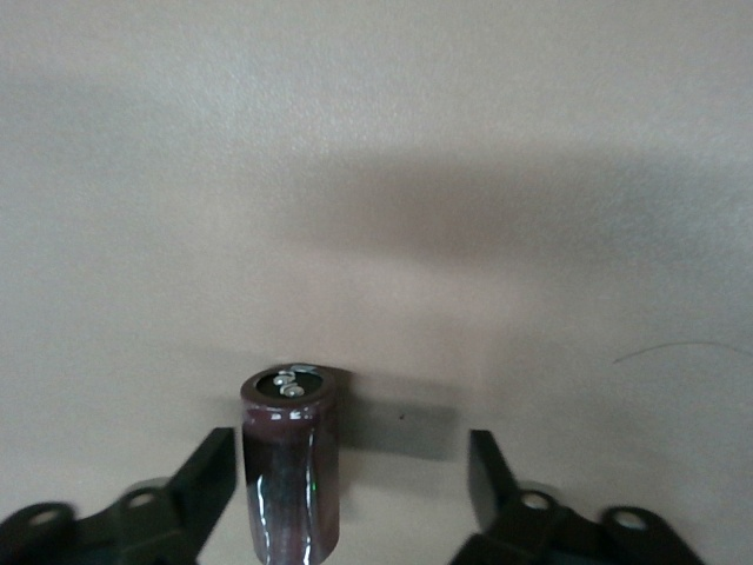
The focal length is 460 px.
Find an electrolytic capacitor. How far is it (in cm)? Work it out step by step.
Location: (292, 472)
Opposite edges: (245, 465), (338, 463)
Apparent span = √((338 - 245)² + (465 - 463)²) = 93 px
True span ≈ 2.9 cm
Depth = focal length · true span / apparent span = 460 · 2.9 / 93 = 14.3 cm
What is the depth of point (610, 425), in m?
0.154
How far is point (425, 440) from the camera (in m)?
0.163
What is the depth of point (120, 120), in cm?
14.7
